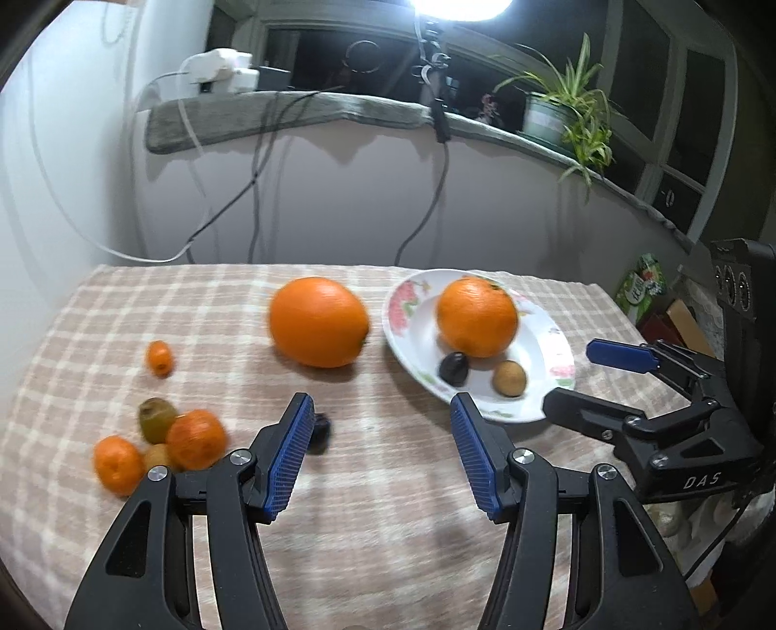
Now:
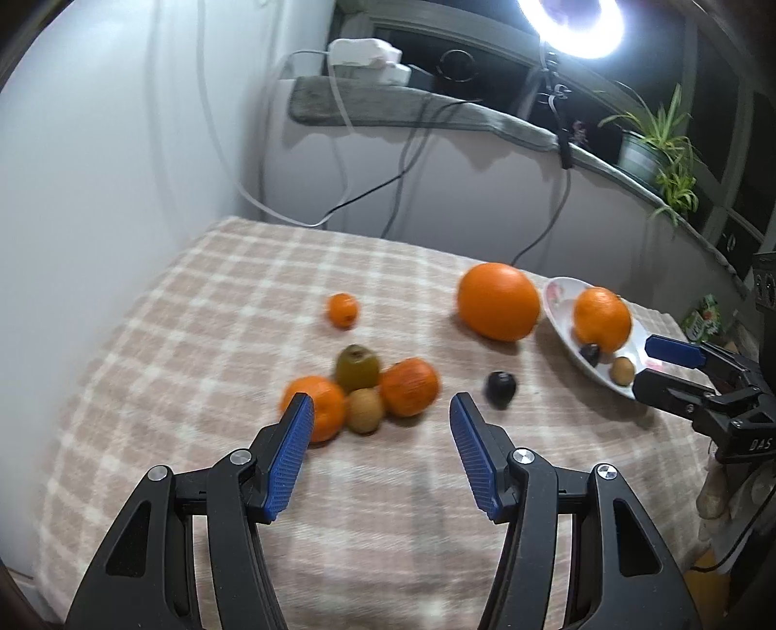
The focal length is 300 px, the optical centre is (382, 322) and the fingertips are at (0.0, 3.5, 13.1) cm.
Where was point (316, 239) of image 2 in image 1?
[162, 278]
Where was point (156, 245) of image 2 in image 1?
[30, 313]
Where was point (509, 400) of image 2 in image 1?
[325, 442]
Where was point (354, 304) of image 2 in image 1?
[167, 351]
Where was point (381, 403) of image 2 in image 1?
[169, 459]
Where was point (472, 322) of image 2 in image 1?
[287, 352]
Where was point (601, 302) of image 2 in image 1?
[463, 299]
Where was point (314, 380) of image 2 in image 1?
[112, 439]
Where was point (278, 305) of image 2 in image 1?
[116, 358]
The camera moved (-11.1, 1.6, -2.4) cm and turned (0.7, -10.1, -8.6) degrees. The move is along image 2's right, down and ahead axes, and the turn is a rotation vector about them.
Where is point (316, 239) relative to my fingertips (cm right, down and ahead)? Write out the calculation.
Match in image 1: (162, 278)
Lens distortion: too large to triangulate
Estimated depth ≈ 32.7 cm
Right of the camera ≈ -7.6 cm
Down from the camera ≈ -9.5 cm
From the fingertips = (right, down, depth) - fingertips = (-7.6, -9.5, 32.7) - (0.0, 3.5, 13.1) = (-7.6, -13.0, 19.6) cm
Between the fingers? no
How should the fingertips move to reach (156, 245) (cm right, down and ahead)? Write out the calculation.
Match in image 1: (30, 313)
Lens distortion: too large to triangulate
Estimated depth ≈ 22.7 cm
Right of the camera ≈ -22.5 cm
Down from the camera ≈ -7.6 cm
From the fingertips = (right, down, depth) - fingertips = (-22.5, -7.6, 22.7) - (0.0, 3.5, 13.1) = (-22.5, -11.1, 9.6) cm
Between the fingers? no
